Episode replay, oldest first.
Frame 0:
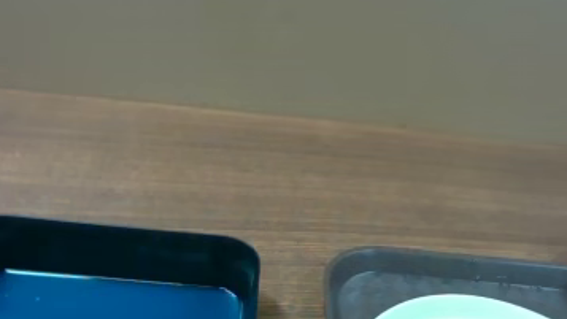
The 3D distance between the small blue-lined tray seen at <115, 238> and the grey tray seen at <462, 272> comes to 25.3 centimeters.
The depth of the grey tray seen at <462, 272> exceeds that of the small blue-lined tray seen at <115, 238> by 5.4 centimeters.
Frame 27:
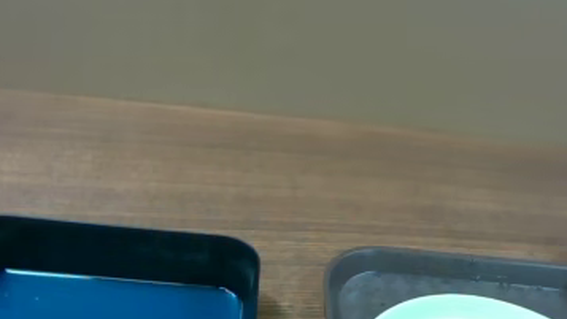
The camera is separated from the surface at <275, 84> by 59.6 centimeters.
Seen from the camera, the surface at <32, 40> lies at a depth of 56.1 centimeters.
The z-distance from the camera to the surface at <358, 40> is 57.4 centimeters.
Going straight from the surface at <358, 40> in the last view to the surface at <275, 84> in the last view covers 10.5 centimeters.
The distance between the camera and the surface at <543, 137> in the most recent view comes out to 64.5 centimeters.
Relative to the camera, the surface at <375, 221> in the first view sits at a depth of 44.8 centimeters.
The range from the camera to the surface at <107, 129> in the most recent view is 53.6 centimeters.
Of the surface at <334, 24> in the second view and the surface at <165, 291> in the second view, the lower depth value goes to the surface at <165, 291> in the second view.
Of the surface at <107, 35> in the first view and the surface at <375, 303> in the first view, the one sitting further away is the surface at <107, 35> in the first view.
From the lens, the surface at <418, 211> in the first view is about 46.9 centimeters away.
